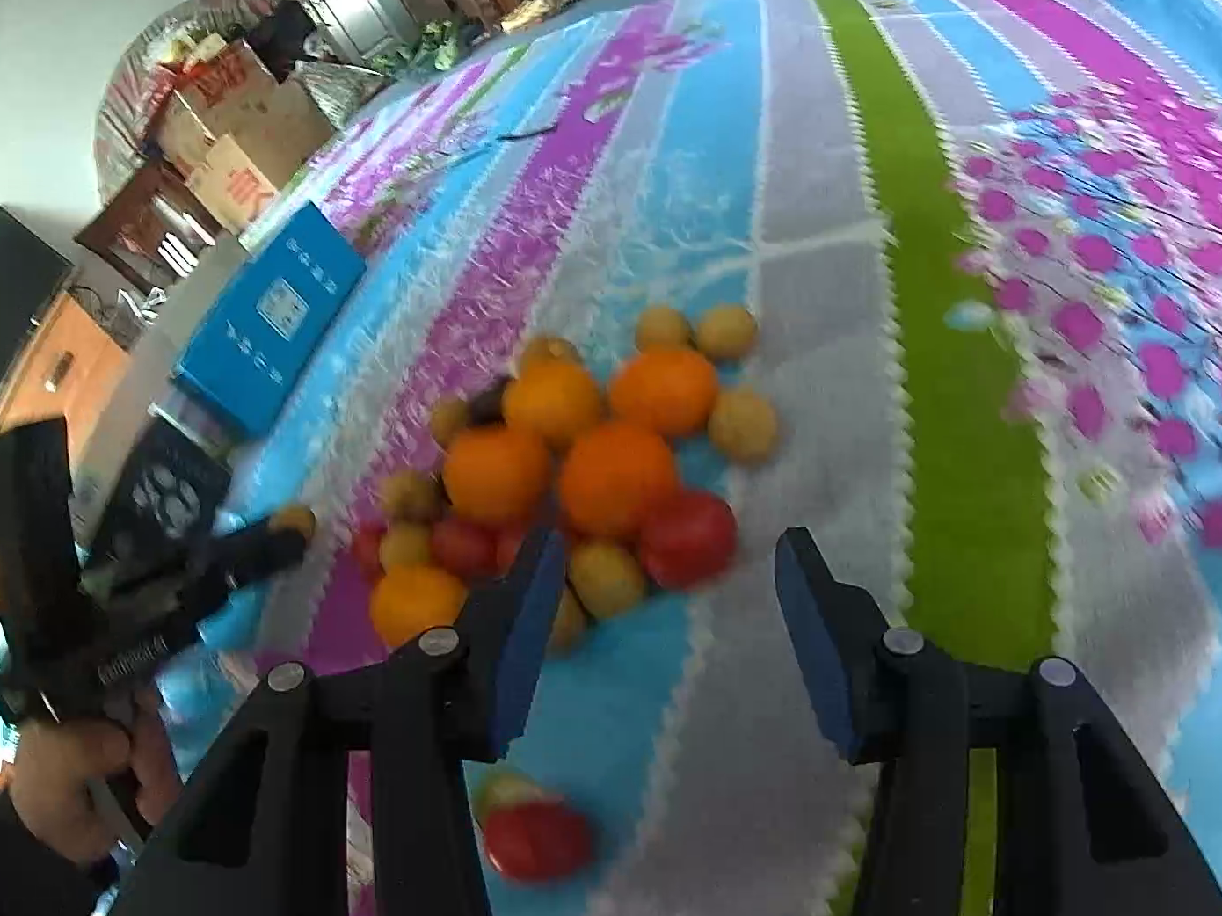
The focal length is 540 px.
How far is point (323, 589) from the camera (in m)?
0.21
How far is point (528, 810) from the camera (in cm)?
11.3
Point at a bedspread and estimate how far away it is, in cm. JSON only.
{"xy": [1028, 183], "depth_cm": 19.9}
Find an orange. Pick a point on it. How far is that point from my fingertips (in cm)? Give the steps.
Where the fingertips would meet: at (672, 549), depth ≈ 12.9 cm
Orange: at (617, 468), depth ≈ 16.4 cm
Forward = object depth − fingertip depth = 16.4 − 12.9 = 3.5 cm
Right of the fingertips ≈ -1.7 cm
Down from the fingertips ≈ -1.6 cm
Distance = √(forward² + right² + down²) = √(3.5² + (-1.7)² + (-1.6)²) = 4.2 cm
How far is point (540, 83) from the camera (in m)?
0.53
